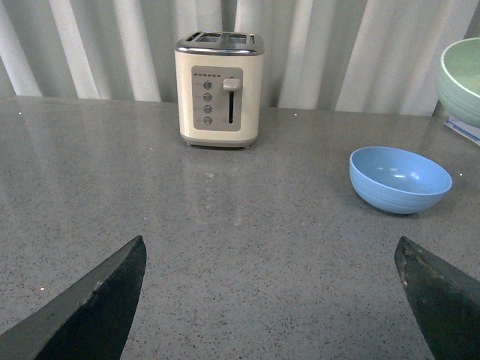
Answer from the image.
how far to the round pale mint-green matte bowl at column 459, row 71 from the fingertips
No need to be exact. 16 inches.
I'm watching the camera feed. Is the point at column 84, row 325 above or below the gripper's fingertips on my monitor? Below.
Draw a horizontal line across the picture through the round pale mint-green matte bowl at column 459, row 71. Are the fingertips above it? No.
